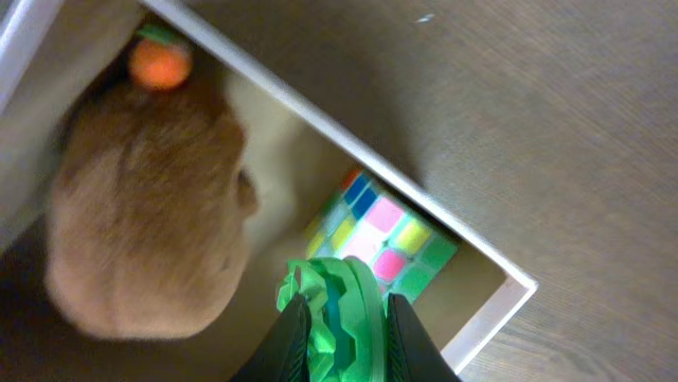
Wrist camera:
**I'm checking: the surface at <465, 20> further than 0.5 m from the camera?
a. Yes
b. No**
b

**Find which of the surface at <146, 287> and the surface at <635, 77> lies farther from the camera.
a. the surface at <635, 77>
b. the surface at <146, 287>**
a

**please estimate depth for the surface at <429, 46>
a. 0.201 m
b. 0.311 m
c. 0.481 m**
a

**Report the depth value at the surface at <309, 129>.
a. 0.372 m
b. 0.201 m**
b

**how far is it the surface at <635, 77> to the surface at <465, 20>
a. 0.137 m
b. 0.275 m
c. 0.552 m
d. 0.069 m**
a

**I want to know how far the surface at <408, 51> is from the camera.
a. 0.200 m
b. 0.021 m
c. 0.094 m
d. 0.044 m**
a

**Can you tell how far the surface at <410, 114> is from the camera?
a. 0.108 m
b. 0.212 m**
b

**What's the spatial distance between the surface at <429, 46> and the surface at <410, 114>?
a. 0.040 m
b. 0.084 m
c. 0.019 m**
a

